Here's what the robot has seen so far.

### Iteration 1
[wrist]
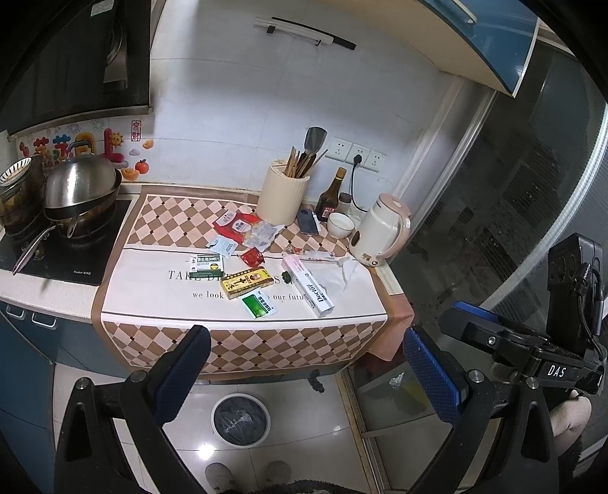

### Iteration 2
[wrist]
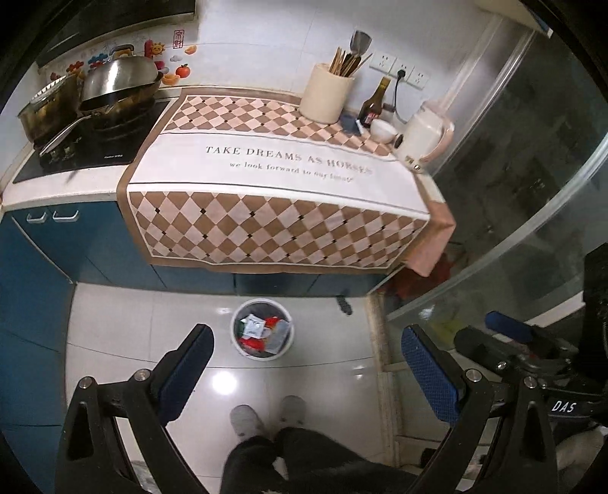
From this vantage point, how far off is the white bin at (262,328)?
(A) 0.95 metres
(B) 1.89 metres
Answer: A
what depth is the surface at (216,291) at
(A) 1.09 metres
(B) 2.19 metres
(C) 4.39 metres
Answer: A
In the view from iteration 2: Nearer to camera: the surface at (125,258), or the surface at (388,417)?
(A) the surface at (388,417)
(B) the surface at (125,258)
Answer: B
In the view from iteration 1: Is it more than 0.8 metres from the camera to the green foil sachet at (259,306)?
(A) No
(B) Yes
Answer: A
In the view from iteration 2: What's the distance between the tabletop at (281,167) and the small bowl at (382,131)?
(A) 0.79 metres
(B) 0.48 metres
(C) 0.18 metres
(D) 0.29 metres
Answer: B
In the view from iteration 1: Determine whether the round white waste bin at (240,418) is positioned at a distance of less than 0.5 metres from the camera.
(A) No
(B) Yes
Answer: A
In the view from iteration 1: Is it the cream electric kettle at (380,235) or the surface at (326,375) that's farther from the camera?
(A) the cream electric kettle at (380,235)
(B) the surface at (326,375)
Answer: B
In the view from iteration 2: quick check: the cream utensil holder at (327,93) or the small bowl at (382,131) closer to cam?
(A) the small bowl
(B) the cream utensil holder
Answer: B
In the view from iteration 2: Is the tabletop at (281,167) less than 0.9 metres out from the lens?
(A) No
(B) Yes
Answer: B
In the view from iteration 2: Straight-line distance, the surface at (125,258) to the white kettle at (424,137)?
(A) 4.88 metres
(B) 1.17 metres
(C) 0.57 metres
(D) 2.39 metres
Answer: B
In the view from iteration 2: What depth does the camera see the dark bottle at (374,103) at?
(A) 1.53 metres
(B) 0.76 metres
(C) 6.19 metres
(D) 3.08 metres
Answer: B
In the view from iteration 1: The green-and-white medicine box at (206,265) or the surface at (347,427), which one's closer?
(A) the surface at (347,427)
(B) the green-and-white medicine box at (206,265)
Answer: B
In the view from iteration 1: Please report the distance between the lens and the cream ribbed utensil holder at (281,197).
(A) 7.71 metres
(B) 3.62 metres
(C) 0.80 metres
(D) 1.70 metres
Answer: C
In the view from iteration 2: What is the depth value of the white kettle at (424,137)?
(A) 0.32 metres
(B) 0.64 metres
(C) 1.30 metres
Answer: B
